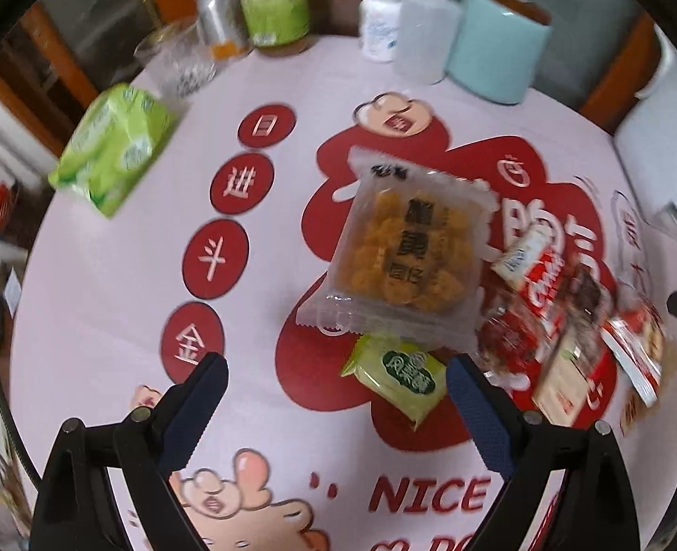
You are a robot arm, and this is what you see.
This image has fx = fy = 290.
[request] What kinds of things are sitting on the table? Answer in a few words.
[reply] Snack packets, wrapped items, a clear glass, cups and bottles
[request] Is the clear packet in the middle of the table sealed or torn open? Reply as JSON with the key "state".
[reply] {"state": "sealed"}
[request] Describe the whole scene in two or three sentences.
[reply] A robot gripper with two dark jaws hovers over a pale pink table surface printed with red shapes, Chinese characters and cartoon figures. A clear packet of golden snacks lies in the middle, with smaller wrapped items nearby and a green pack off to the left. Cups, bottles and a glass stand along the far edge.
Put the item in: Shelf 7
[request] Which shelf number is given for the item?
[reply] The item should go on shelf 7.
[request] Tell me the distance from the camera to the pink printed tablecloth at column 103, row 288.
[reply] 19.2 centimeters
